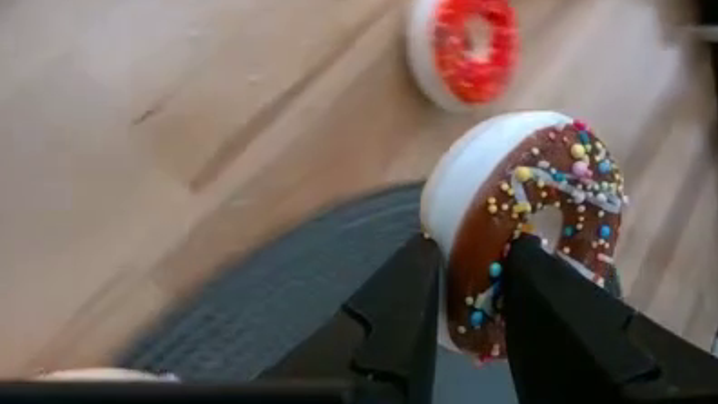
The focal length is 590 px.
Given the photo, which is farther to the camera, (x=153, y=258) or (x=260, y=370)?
(x=260, y=370)

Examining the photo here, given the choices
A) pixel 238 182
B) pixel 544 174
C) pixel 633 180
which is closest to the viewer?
pixel 544 174

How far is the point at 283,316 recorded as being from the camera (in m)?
0.176

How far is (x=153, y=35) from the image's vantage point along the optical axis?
0.458 ft

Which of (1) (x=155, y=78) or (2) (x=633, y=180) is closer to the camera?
(1) (x=155, y=78)

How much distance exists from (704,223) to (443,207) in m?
0.437

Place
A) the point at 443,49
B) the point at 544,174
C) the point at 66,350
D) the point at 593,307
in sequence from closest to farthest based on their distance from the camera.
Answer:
1. the point at 593,307
2. the point at 544,174
3. the point at 66,350
4. the point at 443,49

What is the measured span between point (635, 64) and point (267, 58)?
0.797 ft

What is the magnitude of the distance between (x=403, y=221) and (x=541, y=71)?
10.5 centimetres

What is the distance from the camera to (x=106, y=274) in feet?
0.471

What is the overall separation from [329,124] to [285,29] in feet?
0.102

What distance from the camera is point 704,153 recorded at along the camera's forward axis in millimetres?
424

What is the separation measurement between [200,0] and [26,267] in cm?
7.1

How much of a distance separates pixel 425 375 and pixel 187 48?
10.5 cm

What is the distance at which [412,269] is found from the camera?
0.286 feet

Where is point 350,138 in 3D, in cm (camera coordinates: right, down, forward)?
(-0.2, -2.0, 18.5)

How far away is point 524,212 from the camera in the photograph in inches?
4.14

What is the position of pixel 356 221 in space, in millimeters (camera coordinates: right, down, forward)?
(0, 6, 188)

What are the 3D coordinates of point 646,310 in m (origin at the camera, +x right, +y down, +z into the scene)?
(0.202, 0.077, 0.397)

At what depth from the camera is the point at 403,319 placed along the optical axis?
7.2 cm

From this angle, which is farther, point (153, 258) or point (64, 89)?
point (153, 258)

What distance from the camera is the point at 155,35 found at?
14.0 cm

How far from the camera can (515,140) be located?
0.110 metres
